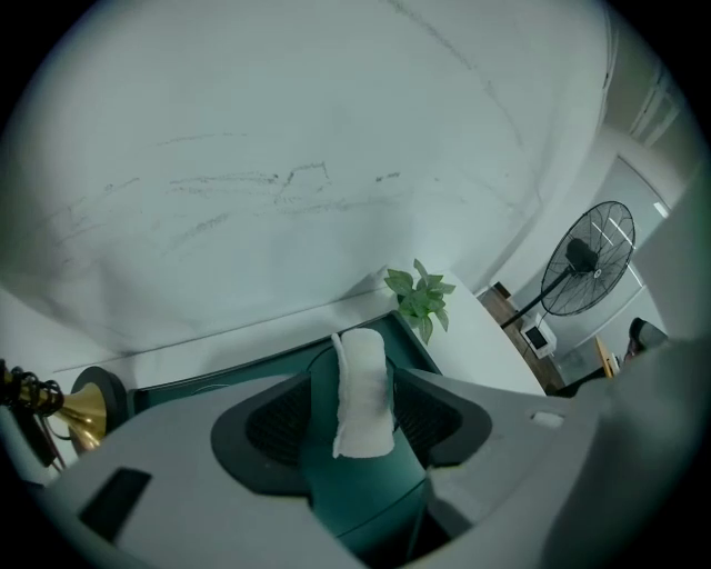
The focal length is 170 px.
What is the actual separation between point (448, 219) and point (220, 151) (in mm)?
293

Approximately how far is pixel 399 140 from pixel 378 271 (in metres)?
0.175

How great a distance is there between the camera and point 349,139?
106 millimetres

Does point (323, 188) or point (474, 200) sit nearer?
point (323, 188)

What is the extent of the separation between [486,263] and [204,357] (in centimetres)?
87.6

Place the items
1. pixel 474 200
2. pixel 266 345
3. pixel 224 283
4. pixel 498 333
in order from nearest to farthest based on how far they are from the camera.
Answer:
1. pixel 224 283
2. pixel 266 345
3. pixel 474 200
4. pixel 498 333

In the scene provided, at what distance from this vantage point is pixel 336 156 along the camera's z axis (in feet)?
0.367

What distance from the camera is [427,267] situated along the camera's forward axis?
1.085ft

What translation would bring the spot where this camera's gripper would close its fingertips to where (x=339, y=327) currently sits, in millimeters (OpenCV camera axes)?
(-30, 9, 125)

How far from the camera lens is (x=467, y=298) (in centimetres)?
34.1

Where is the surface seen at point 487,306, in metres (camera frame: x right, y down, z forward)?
(1.411, 0.243, 1.515)

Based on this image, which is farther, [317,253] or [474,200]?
[474,200]

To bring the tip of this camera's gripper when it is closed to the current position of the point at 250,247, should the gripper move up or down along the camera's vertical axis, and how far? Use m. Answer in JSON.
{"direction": "up", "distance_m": 0.086}

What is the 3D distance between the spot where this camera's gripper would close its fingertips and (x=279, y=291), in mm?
135

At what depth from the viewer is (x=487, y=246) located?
1.446 ft

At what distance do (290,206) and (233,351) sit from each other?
7.38 inches

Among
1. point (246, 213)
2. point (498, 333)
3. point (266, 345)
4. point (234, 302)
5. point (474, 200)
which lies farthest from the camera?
point (498, 333)

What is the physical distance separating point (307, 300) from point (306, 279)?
0.041m

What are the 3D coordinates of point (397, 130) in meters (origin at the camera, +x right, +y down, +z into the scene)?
(0.036, -0.131, 0.112)

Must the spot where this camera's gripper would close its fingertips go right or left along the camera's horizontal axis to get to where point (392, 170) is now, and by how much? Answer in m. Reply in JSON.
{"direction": "right", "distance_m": 0.028}

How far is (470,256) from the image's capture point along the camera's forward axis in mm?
421

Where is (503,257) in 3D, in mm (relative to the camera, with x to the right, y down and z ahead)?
(835, -148, 755)

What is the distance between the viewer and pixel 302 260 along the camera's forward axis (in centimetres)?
17.5

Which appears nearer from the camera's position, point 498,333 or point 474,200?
point 474,200

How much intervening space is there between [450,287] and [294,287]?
0.205 metres

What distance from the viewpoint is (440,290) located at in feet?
0.692

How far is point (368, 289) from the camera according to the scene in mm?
279
